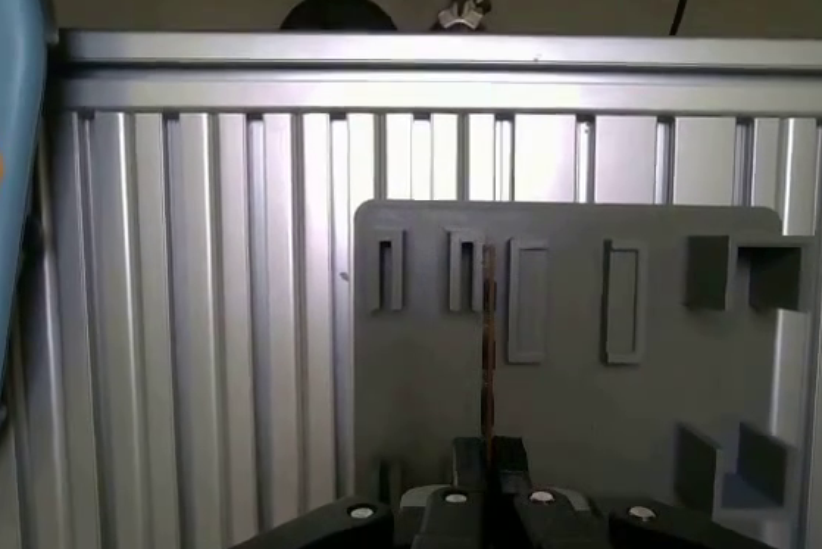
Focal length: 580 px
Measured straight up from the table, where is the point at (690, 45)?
0.0 cm

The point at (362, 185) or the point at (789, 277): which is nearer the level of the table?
The point at (362, 185)

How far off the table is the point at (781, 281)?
3.0 cm

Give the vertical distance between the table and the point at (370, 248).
2.1 cm

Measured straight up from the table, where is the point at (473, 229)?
1.7 cm

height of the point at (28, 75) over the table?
4.2 cm

